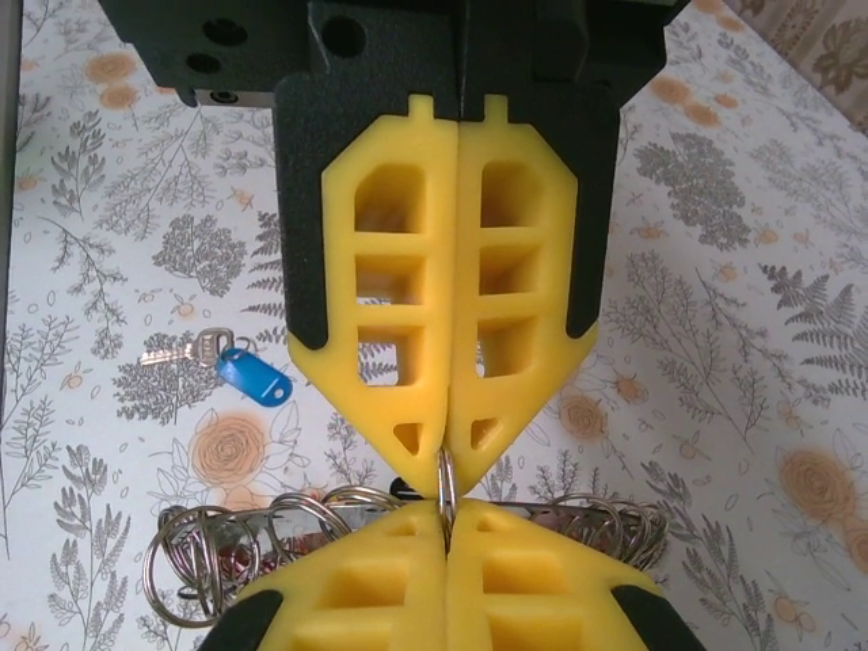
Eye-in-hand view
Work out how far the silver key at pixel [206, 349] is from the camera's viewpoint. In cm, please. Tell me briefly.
Close to 31.8 centimeters.
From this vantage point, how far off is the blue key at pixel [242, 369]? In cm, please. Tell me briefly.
Depth: 30.9 centimeters.
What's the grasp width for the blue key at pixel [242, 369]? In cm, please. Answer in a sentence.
I'd estimate 2.1 centimeters.
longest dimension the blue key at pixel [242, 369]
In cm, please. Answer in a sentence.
It's about 4.8 centimeters long.
